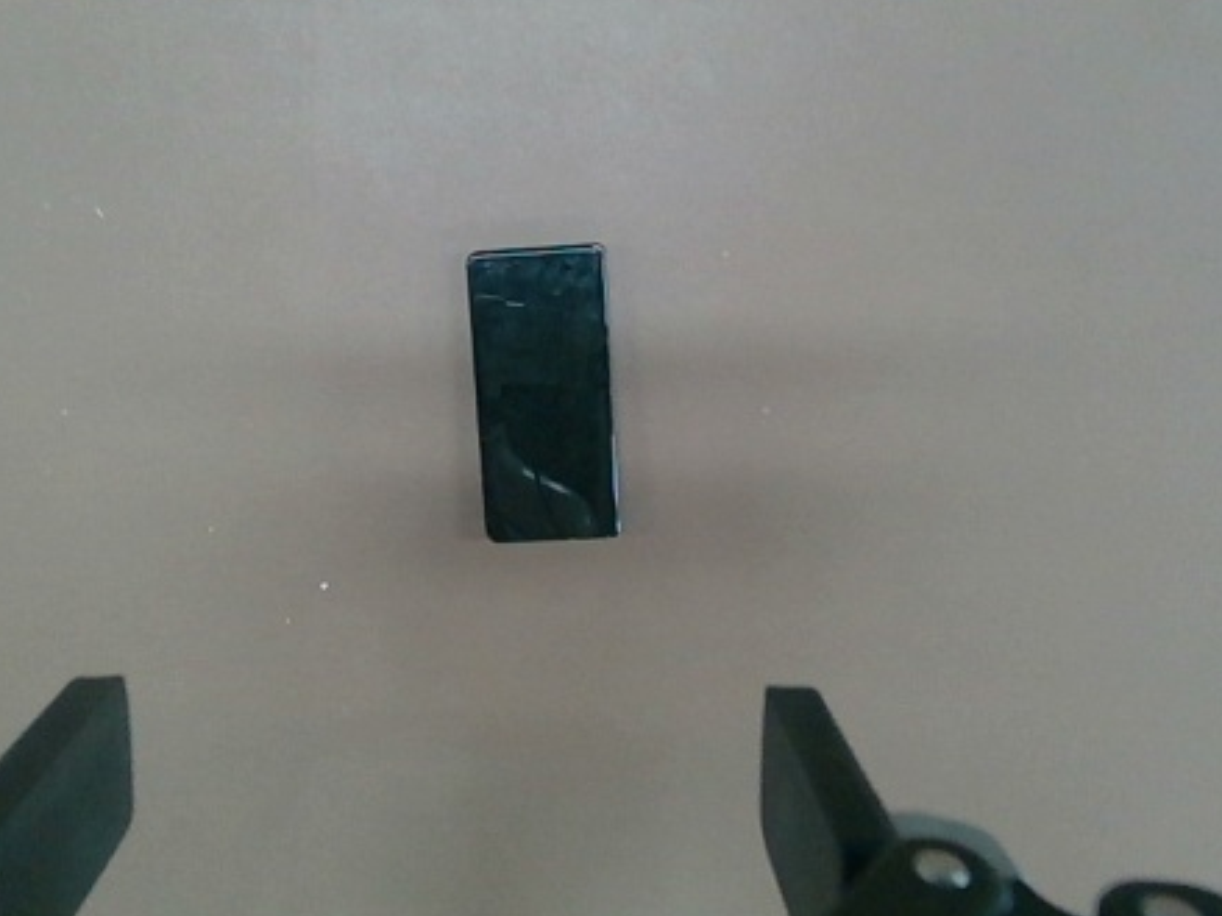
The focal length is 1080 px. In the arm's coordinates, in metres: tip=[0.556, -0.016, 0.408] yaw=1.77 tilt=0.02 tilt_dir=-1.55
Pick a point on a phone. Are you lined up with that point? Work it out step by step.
Phone: pixel (549, 455)
Spot straight below the gripper: (513, 347)
Error right in the picture ≈ 0.018 m
Error up in the picture ≈ -0.059 m
Picture right, in the arm's axes = (cos(yaw), sin(yaw)) = (cos(1.77), sin(1.77)) = (-0.198, 0.980)
Picture up, in the arm's axes = (-sin(yaw), cos(yaw)) = (-0.980, -0.198)
Move = error right × picture right + error up × picture up = 0.018 × (-0.198, 0.980) + (-0.059) × (-0.980, -0.198) = (0.054, 0.029) m
New position = tip + move = (0.556, -0.016) + (0.054, 0.029) = (0.610, 0.013) m
Length of the move = √(0.054² + 0.029²) = 0.061 m
Lined up (within 0.02 m)? 0.061 ≥ 0.02, so no
